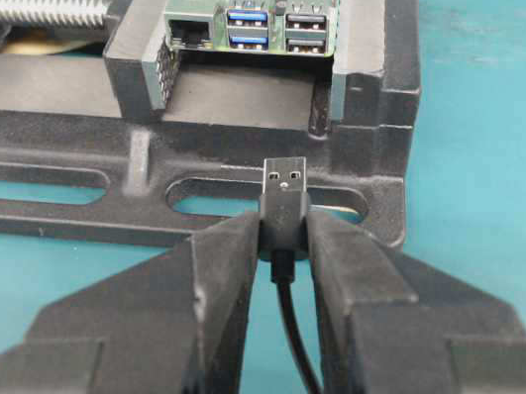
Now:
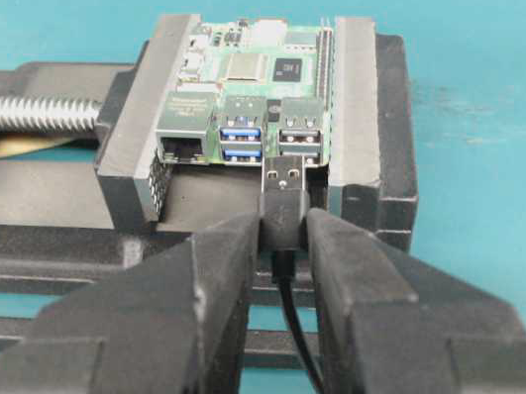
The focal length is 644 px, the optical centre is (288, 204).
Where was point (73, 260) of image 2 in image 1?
[81, 151]
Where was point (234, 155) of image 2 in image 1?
[240, 42]
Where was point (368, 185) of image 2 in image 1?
[372, 74]
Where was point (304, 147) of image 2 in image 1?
[310, 33]
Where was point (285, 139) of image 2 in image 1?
[292, 25]
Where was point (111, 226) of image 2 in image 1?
[119, 114]
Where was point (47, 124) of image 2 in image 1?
[57, 18]
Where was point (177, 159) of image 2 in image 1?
[185, 45]
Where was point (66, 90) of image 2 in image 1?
out of view
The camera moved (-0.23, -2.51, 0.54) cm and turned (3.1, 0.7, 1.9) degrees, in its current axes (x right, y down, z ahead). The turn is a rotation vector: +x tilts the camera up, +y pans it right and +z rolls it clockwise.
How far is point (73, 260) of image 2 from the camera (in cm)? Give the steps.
Match in image 1: (81, 151)
Lens distortion: small
Without the rotation = (81, 151) rotated by (-3.1, -0.7, -1.9) degrees = (72, 193)
Disparity in y = 193 − 260 = -67 px
Pixels from centre = 193 − 204 = -11 px
Depth = (focal length × move down − pixels from centre × move ahead) ÷ disparity = (644 × (-2.51) − (-11) × 0.54) ÷ (-67) = (-1616.44 − (-5.94)) ÷ (-67) = -1610.5 ÷ (-67) = 24.0 cm
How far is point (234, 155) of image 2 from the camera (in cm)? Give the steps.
Match in image 1: (240, 42)
Lens distortion: small
Without the rotation = (240, 42) rotated by (-3.1, -0.7, -1.9) degrees = (228, 80)
Disparity in y = 80 − 155 = -75 px
Pixels from centre = 80 − 204 = -124 px
Depth = (focal length × move down − pixels from centre × move ahead) ÷ disparity = (644 × (-2.51) − (-124) × 0.54) ÷ (-75) = (-1616.44 − (-66.96)) ÷ (-75) = -1549.48 ÷ (-75) = 20.7 cm
